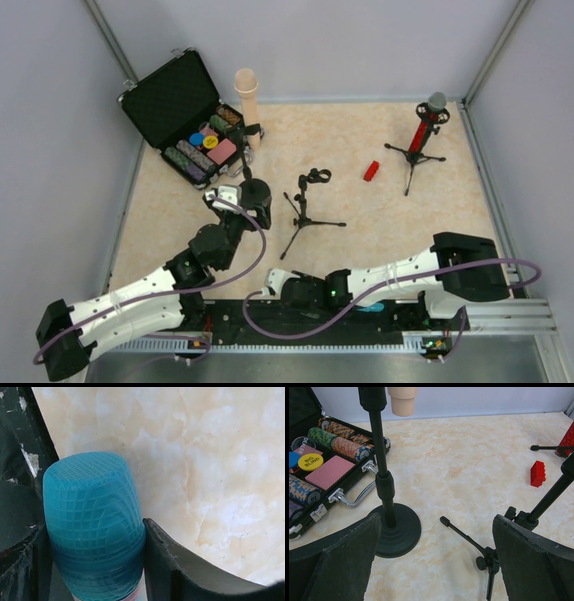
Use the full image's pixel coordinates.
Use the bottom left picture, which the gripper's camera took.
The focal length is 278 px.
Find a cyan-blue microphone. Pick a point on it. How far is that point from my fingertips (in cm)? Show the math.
Where the fingertips would meet: at (99, 522), depth ≈ 14.9 cm
Cyan-blue microphone: at (94, 502), depth ≈ 10.6 cm
Ahead = object depth - fingertip depth = 10.6 - 14.9 = -4.3 cm
Right of the fingertips ≈ -0.1 cm
Down from the fingertips ≈ -1.4 cm
Total distance = √(ahead² + right² + down²) = √((-4.3)² + (-0.1)² + (-1.4)²) = 4.5 cm
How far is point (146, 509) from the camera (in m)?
0.161
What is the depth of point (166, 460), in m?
0.152
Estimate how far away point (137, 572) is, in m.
0.125
